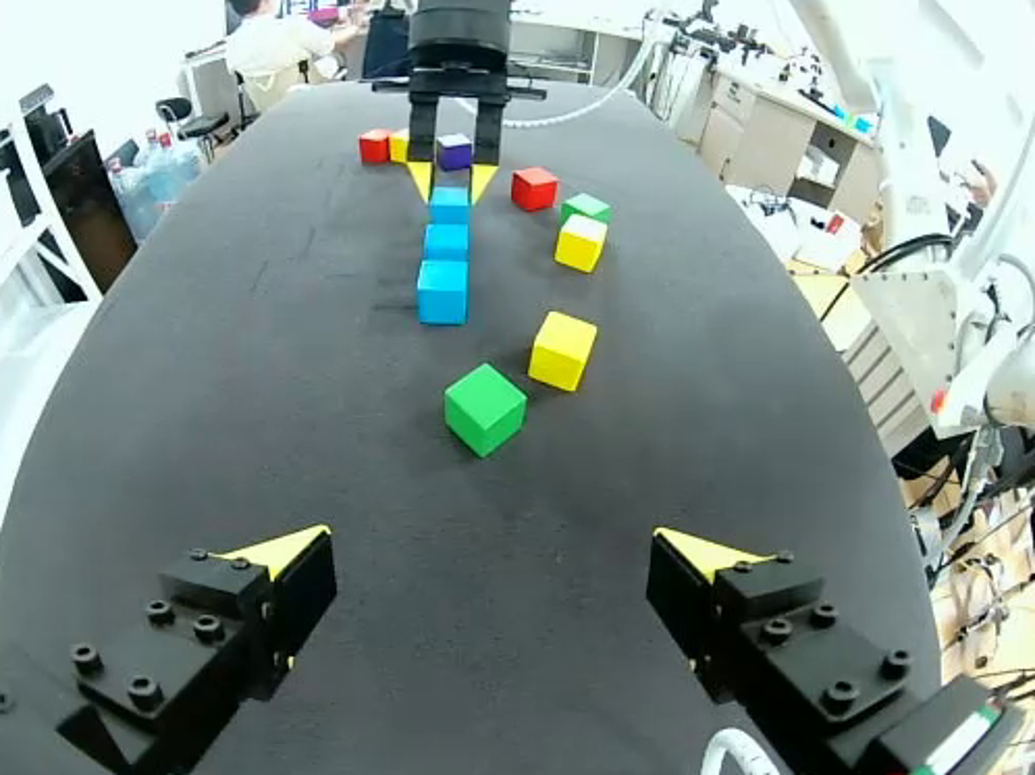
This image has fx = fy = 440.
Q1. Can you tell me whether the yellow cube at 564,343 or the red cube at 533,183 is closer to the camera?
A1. the yellow cube

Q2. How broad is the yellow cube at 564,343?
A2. 0.031 m

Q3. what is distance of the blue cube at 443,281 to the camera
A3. 0.272 m

